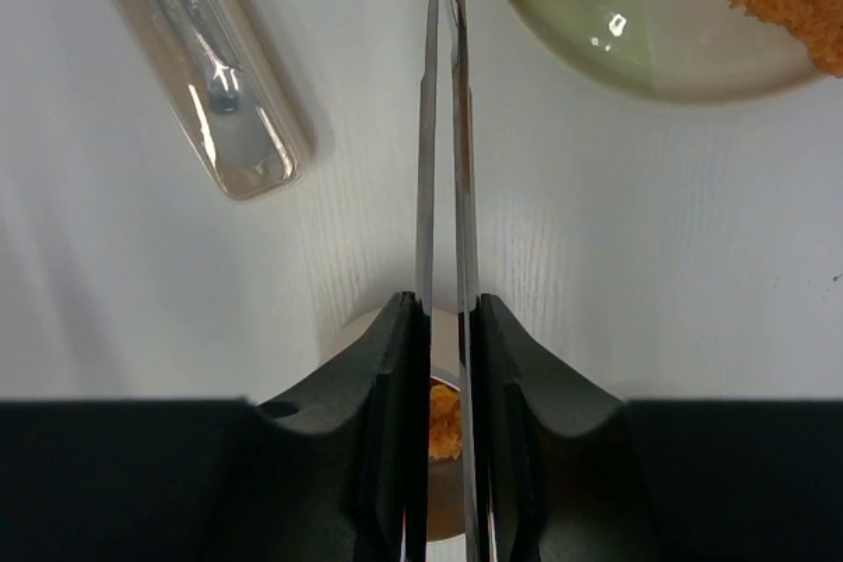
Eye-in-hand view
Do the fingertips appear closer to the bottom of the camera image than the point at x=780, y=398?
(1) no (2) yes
1
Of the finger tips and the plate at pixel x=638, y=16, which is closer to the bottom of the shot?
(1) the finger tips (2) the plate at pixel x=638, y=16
1
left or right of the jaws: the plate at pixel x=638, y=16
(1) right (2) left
1
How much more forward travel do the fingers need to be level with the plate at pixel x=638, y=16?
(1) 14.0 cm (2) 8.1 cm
1
